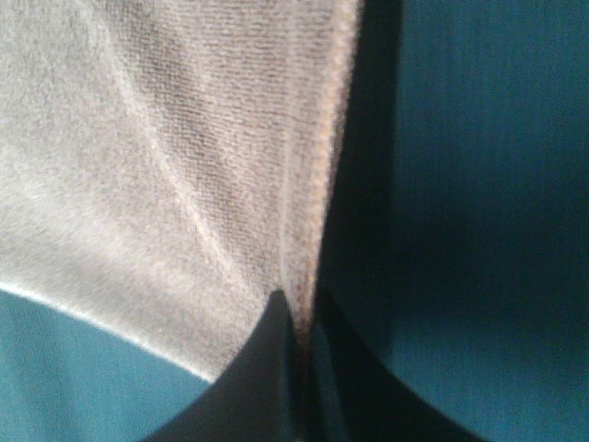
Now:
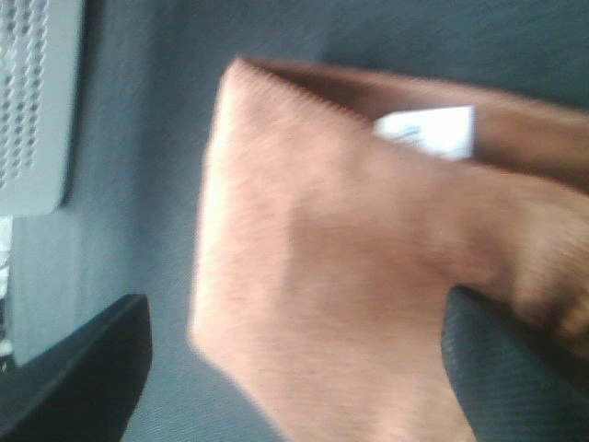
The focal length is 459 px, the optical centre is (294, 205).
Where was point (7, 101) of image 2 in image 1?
out of view
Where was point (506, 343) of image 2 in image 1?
on the gripper
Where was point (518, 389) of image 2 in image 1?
on the gripper
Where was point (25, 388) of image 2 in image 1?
on the gripper
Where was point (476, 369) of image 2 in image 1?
on the gripper
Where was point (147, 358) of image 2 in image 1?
on the gripper
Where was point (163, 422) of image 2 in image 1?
out of view
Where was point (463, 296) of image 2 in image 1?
on the gripper
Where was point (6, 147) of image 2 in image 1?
out of view
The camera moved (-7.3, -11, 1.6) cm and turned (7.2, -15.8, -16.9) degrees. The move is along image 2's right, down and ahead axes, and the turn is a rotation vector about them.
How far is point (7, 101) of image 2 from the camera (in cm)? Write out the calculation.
Match in image 1: out of view, so can't triangulate
Depth by eye ≈ 33.4 cm
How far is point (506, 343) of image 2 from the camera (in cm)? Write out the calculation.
Match in image 1: it moves with the camera, so can't triangulate
Depth by eye ≈ 9.1 cm
